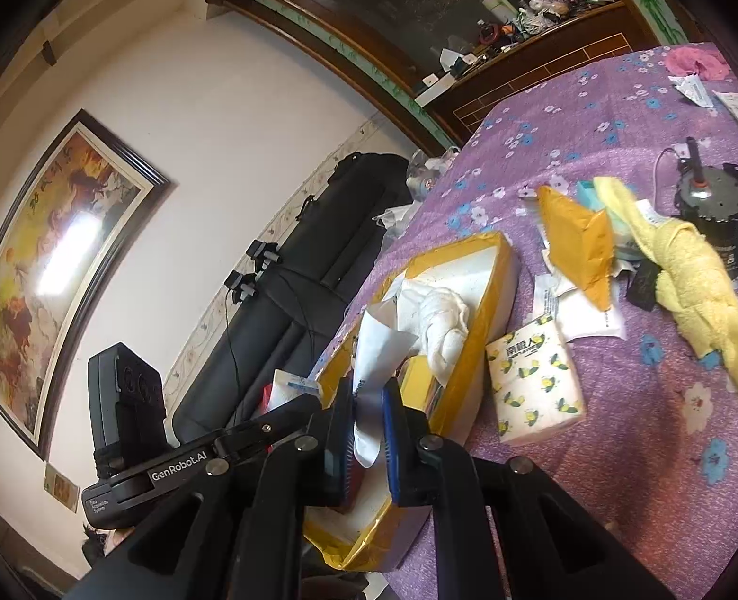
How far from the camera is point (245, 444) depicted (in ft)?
0.434

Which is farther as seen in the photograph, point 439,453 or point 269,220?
point 269,220

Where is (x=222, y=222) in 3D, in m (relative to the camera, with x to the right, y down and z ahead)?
(-0.745, -0.401, 1.317)

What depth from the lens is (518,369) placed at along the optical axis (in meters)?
0.162

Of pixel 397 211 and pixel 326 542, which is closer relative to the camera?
pixel 326 542

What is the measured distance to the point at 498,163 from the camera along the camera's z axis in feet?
1.386

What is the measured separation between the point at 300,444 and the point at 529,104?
2.359ft

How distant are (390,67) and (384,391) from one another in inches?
65.65

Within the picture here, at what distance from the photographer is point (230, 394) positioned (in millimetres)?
1109

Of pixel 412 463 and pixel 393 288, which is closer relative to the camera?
pixel 412 463

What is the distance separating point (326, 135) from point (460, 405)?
70.22 inches

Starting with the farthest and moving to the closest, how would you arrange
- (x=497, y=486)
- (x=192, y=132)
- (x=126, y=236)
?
(x=192, y=132)
(x=126, y=236)
(x=497, y=486)

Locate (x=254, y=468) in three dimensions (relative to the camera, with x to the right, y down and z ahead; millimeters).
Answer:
(-33, 48, 69)

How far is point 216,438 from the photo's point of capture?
11.7 centimetres

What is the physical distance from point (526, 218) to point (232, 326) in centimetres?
125.3

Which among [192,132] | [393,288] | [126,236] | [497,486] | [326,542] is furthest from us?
[192,132]

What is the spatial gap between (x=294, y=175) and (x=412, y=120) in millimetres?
798

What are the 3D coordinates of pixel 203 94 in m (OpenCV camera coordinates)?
(-0.967, -1.221, 1.179)

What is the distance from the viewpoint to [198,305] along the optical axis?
1.271m

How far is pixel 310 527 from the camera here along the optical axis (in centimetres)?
17.6

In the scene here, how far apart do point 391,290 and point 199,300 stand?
1246 millimetres

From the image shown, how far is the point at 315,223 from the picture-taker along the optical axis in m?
1.349

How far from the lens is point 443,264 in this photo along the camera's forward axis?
1.055ft
